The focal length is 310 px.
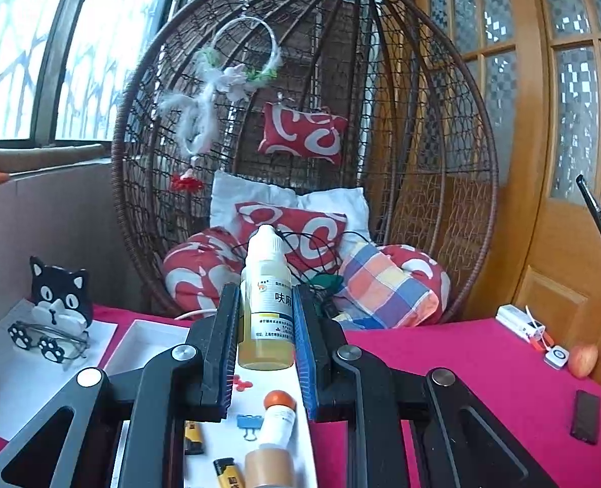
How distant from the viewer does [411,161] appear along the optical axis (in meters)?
1.133

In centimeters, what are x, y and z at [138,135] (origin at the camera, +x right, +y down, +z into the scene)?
(-35.1, -23.6, 58.5)

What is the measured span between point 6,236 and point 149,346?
0.307 m

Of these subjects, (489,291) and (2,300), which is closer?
(2,300)

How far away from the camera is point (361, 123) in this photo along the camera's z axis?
5.079 feet

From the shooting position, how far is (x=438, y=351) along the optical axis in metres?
0.581

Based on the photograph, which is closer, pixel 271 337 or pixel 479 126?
pixel 271 337

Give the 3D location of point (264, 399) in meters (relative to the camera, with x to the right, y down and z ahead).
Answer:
(-0.042, 0.204, 0.371)

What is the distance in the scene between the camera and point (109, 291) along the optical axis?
87.6cm

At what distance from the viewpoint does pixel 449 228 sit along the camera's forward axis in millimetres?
890

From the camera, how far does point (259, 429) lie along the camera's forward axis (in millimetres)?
342

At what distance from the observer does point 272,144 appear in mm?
1053

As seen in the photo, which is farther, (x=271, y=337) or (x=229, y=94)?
(x=229, y=94)

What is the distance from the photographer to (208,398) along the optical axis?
6.8 centimetres

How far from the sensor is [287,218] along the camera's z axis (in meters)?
1.014

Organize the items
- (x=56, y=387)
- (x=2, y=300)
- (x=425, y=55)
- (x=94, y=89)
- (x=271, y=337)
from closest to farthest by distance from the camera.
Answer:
1. (x=271, y=337)
2. (x=56, y=387)
3. (x=2, y=300)
4. (x=94, y=89)
5. (x=425, y=55)

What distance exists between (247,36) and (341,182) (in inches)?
25.43

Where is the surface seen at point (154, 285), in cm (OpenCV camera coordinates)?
(-27.1, 8.2, 53.4)

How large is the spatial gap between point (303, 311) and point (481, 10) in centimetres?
130.8

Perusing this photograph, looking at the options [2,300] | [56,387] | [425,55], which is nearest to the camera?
[56,387]

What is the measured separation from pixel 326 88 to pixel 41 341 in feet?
3.830

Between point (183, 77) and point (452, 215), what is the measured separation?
87.8 centimetres

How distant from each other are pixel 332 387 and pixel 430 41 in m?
1.504
